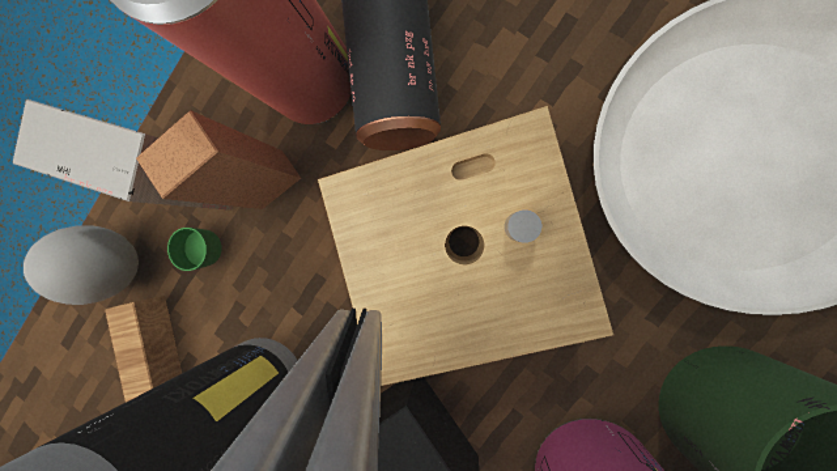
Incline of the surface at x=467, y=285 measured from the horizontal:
0°
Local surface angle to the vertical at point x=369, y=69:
71°
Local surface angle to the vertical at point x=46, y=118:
90°
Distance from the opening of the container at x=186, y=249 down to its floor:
1.3 cm
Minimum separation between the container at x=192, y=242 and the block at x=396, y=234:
10.9 cm
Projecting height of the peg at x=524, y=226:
1.4 cm
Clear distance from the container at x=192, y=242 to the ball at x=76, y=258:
2.9 cm
